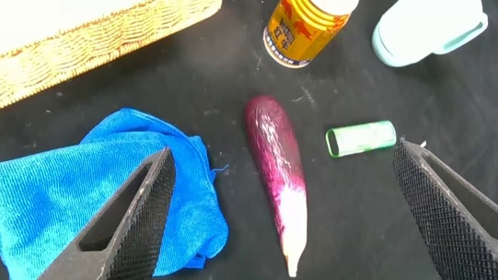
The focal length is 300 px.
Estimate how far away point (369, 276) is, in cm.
31.5
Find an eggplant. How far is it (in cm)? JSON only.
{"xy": [280, 175], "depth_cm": 26.9}
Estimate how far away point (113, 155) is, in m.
0.208
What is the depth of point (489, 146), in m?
0.423
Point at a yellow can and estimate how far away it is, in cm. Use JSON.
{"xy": [304, 27], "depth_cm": 28.2}
